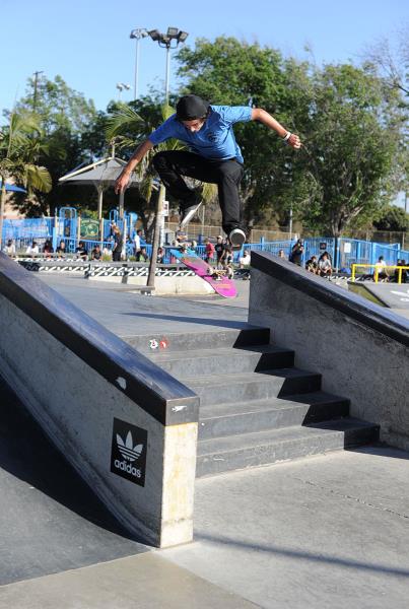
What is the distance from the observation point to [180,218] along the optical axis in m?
8.03

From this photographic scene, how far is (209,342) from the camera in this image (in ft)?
20.8

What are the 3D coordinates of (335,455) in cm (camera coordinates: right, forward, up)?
(102, 562, -117)

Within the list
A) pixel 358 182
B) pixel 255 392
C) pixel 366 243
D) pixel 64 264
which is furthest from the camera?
pixel 358 182

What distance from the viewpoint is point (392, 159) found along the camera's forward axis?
43875 mm

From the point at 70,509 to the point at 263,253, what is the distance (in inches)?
148

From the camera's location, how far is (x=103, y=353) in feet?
13.7

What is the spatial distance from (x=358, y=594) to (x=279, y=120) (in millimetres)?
42848

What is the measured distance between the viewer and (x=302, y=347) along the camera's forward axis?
21.7ft

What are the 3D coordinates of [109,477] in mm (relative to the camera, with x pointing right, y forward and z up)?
(-553, 4195, -1004)

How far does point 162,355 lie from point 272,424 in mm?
1043

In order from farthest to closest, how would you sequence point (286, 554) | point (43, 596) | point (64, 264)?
point (64, 264) > point (286, 554) > point (43, 596)

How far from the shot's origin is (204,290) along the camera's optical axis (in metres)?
23.3

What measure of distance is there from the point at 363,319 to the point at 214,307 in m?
2.63

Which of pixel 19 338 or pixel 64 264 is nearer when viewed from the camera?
pixel 19 338

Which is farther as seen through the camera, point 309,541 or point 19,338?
point 19,338

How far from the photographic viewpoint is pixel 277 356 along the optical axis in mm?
6520

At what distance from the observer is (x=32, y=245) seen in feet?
93.7

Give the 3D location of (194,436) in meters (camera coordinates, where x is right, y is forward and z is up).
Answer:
(-0.05, 3.85, -0.70)

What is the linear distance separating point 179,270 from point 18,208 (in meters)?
29.0

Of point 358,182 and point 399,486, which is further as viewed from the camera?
point 358,182

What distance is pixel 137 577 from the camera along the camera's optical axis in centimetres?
337

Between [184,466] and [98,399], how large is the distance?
747 mm
